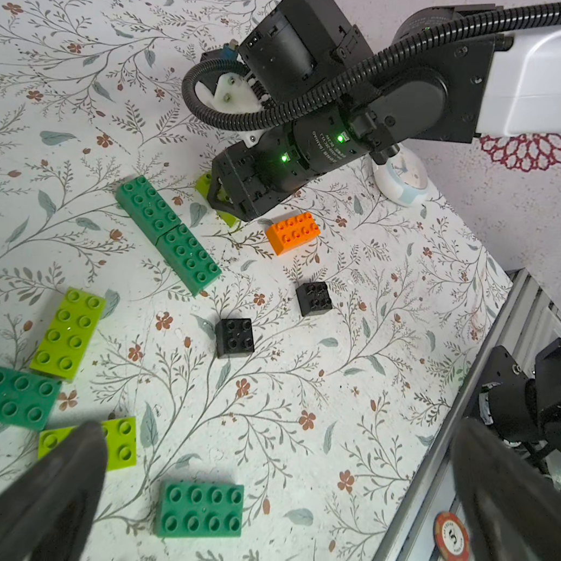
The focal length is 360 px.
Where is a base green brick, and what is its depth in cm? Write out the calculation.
Pixel: (199, 510)
Edges: (159, 510), (242, 510)
Apparent size = 242 - 159 = 83 px
True size ~ 6.5 cm
Distance = focal length * true size / apparent size = 360 * 6.5 / 83 = 28.2 cm
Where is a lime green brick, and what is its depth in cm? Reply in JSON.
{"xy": [66, 340], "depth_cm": 29.0}
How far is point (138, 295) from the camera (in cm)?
34.9
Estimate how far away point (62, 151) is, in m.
0.379
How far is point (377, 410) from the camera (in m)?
0.416
